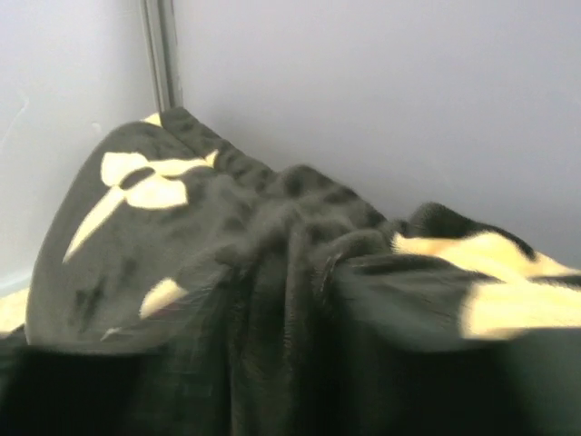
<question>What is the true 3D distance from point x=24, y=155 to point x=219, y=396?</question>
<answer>They're about 540 millimetres apart.</answer>
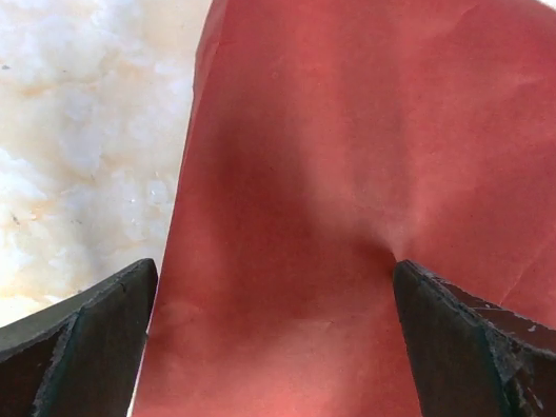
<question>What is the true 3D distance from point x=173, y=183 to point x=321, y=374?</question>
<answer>They're about 168 millimetres apart.</answer>
